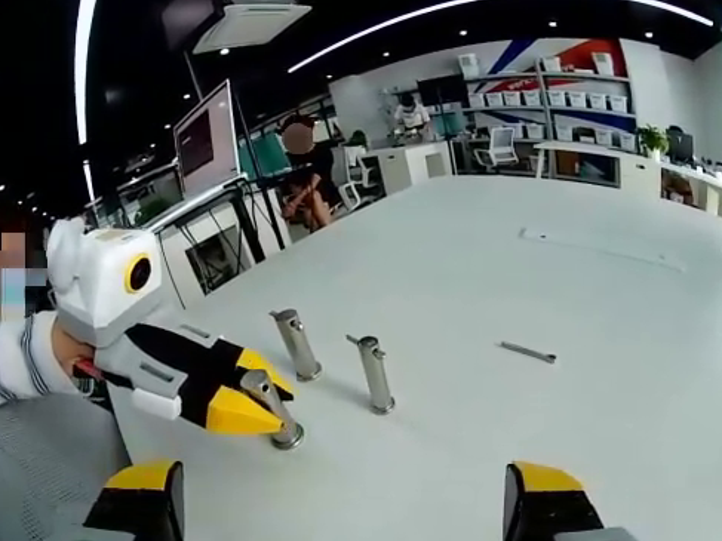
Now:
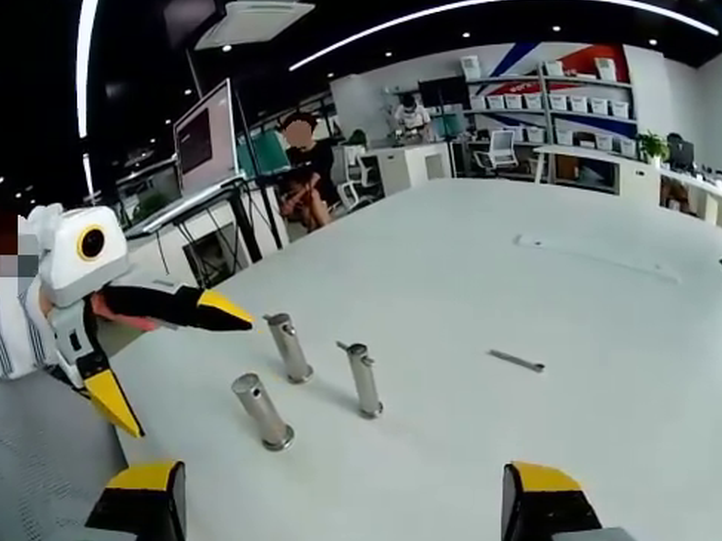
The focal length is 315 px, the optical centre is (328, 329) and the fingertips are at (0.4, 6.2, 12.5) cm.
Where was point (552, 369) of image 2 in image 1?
[563, 361]
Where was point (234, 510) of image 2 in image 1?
[244, 510]
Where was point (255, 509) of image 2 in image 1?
[265, 508]
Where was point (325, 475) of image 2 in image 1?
[336, 472]
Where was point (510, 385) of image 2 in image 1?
[520, 377]
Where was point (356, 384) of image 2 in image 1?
[367, 378]
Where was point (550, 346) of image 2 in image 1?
[558, 337]
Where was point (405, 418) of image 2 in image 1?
[415, 413]
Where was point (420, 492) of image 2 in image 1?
[433, 488]
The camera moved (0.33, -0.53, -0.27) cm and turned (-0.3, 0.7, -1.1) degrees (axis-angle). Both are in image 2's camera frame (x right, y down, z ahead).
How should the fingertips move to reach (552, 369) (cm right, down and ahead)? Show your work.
In image 1: (563, 361)
Lens distortion: too large to triangulate
Depth by eye ≈ 21.6 cm
Right of the camera ≈ 18.9 cm
Down from the camera ≈ 3.4 cm
Offset = (right, down, depth) − fingertips = (18.9, 3.4, 21.6) − (0.4, 6.2, 12.5) = (18.5, -2.8, 9.1) cm
Between the fingers? no
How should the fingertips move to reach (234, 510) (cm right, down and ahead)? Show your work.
In image 1: (244, 510)
Lens distortion: too large to triangulate
Depth by eye ≈ 18.9 cm
Right of the camera ≈ -6.6 cm
Down from the camera ≈ 12.8 cm
Offset = (right, down, depth) − fingertips = (-6.6, 12.8, 18.9) − (0.4, 6.2, 12.5) = (-7.0, 6.6, 6.4) cm
Between the fingers? no
